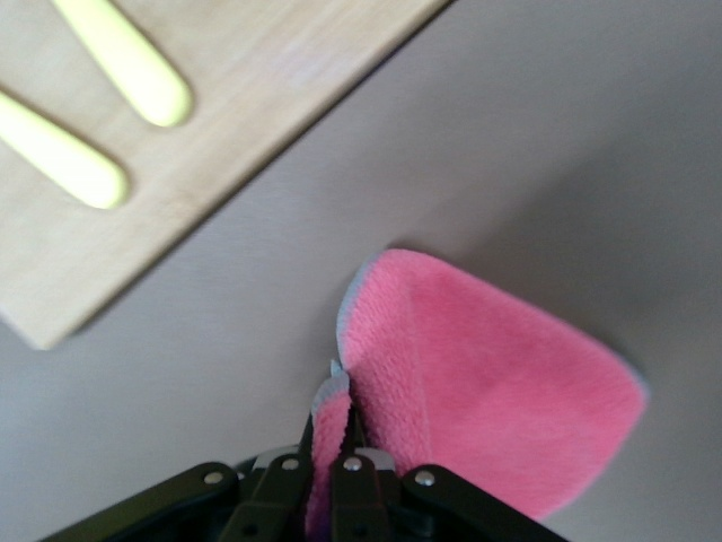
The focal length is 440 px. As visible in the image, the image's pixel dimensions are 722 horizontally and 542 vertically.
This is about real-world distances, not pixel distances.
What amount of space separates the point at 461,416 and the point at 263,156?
15.2 centimetres

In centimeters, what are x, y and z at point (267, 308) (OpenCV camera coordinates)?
(-4.8, 1.8, 21.7)

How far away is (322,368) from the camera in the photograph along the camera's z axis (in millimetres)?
224

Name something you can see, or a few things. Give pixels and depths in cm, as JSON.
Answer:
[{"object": "cloth", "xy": [485, 385], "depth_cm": 20.8}]

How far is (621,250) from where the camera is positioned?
0.673ft

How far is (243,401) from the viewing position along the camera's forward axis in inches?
9.04

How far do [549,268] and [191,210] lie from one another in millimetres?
170

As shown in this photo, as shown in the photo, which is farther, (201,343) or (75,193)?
(201,343)

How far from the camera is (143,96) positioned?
0.583ft

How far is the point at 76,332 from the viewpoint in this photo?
22.3 cm

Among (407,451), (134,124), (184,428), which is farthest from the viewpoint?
(184,428)

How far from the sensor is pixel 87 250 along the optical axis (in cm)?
20.3

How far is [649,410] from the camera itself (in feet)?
0.735

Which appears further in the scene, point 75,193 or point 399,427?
point 75,193

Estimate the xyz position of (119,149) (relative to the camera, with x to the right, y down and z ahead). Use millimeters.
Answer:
(-107, -54, 190)

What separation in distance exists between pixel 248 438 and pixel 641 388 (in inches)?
8.05

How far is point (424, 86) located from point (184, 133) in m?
0.107

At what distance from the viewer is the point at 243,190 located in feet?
0.669
